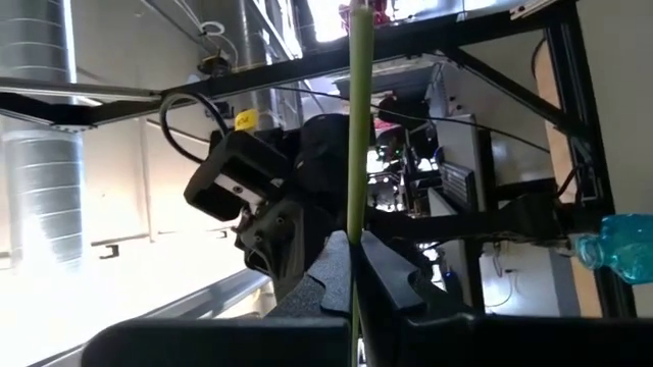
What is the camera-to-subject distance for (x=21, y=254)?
1.476 metres

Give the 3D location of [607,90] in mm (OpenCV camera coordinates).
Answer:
(431, -150, 505)

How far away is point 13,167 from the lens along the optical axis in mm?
1500

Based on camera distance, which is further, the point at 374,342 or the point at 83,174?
the point at 83,174

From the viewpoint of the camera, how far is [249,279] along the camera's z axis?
8.836ft

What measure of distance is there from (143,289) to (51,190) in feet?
3.875

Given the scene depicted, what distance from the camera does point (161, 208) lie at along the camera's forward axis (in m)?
2.812

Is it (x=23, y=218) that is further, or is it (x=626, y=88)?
(x=23, y=218)

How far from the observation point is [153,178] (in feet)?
9.157

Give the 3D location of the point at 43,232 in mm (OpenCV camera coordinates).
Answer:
(-1309, 212, 1495)

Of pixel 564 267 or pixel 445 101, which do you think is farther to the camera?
pixel 445 101

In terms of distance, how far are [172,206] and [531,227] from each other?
9.711ft

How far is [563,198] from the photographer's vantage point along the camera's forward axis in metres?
0.633

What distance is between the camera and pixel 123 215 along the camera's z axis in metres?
2.430

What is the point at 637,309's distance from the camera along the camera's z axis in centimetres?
50.8

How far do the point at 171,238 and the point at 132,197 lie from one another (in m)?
0.500

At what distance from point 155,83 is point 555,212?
3438 mm

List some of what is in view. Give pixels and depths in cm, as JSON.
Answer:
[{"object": "thin green stem", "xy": [358, 153], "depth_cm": 9.3}]
